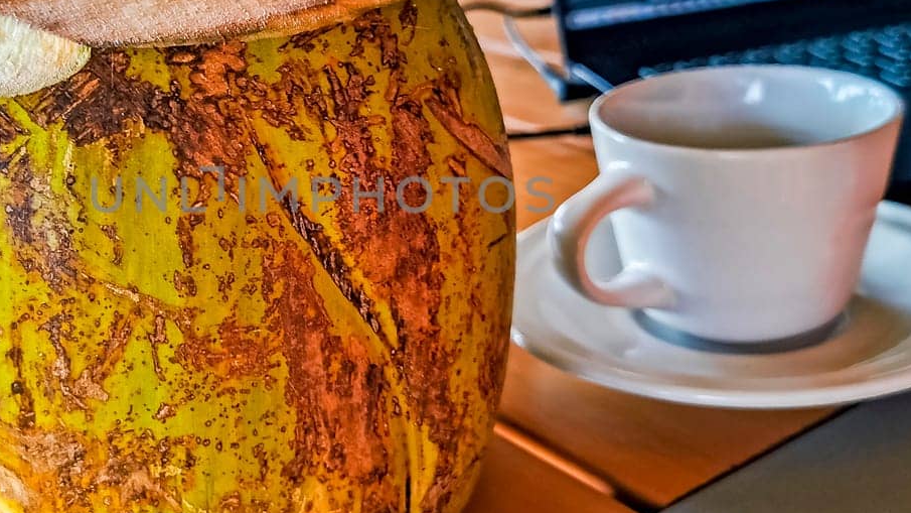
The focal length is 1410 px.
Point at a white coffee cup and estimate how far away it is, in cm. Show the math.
Position in the image: (735, 202)
Edge pixels: (561, 270), (899, 131)
Apparent size = sqrt((899 - 561)**2 + (270 - 131)**2) = 365 px
Physical size ~ 10.9 cm
Distance = focal length * physical size / apparent size = 1410 * 10.9 / 365 = 42.1 cm
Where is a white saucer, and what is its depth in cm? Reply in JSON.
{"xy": [861, 362], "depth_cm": 41.6}
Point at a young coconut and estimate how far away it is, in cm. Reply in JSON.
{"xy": [150, 258], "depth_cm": 30.6}
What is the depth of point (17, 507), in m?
0.32
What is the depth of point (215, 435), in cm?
31.3
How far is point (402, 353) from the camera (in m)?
0.33
